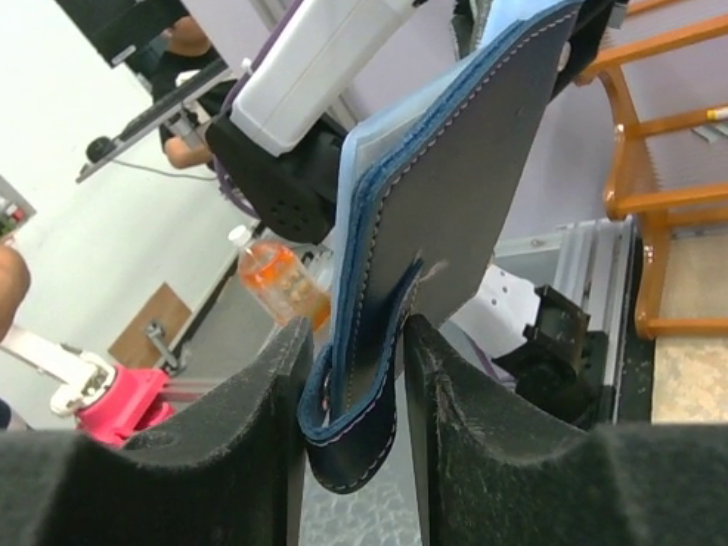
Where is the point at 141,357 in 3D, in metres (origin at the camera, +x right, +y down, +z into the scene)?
(-1.079, 0.410, 2.801)

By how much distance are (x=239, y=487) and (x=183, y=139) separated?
1.274 meters

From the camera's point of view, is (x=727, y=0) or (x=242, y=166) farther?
(x=727, y=0)

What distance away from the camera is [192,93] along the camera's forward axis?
1169mm

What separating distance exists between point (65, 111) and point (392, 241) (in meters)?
2.978

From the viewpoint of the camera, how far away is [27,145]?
98.76 inches

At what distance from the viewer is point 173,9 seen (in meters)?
1.118

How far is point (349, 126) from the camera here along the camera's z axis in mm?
771

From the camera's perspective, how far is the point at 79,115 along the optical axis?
2.685 m

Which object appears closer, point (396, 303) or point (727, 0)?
point (396, 303)

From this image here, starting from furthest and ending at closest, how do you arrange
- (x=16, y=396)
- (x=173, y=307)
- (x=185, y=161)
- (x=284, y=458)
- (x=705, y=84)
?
(x=173, y=307)
(x=16, y=396)
(x=185, y=161)
(x=705, y=84)
(x=284, y=458)

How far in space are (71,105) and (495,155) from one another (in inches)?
117.41

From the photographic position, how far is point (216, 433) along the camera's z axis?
7.5cm

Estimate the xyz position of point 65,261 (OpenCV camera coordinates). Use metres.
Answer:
(-1.341, -0.050, 2.582)

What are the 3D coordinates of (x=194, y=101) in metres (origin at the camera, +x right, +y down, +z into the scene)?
(-0.351, -0.356, 1.186)

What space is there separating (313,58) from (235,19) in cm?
66.1

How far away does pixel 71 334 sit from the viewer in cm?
256.6

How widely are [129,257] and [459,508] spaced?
9.767 ft

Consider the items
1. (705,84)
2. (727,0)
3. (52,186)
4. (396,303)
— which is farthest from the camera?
(52,186)

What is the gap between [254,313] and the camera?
2.830 meters

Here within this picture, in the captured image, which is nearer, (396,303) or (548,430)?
(548,430)

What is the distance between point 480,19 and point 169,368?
9.617 ft

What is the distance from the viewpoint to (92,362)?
39.98 inches
